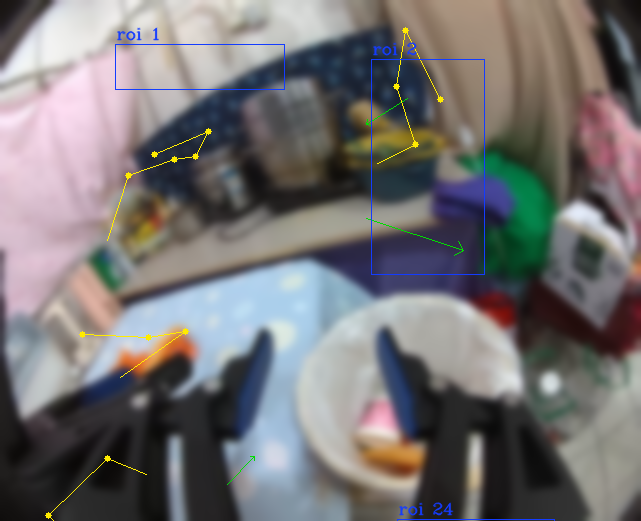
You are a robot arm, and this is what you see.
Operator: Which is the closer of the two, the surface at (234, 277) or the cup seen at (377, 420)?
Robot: The cup seen at (377, 420)
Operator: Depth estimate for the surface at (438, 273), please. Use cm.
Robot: 66.3 cm
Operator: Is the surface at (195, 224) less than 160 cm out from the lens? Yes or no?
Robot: Yes
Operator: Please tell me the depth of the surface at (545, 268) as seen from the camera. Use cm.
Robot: 53.0 cm
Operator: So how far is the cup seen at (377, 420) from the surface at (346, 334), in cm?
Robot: 16.8 cm
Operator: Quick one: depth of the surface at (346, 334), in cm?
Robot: 33.6 cm
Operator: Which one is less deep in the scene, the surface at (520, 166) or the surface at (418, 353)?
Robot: The surface at (418, 353)
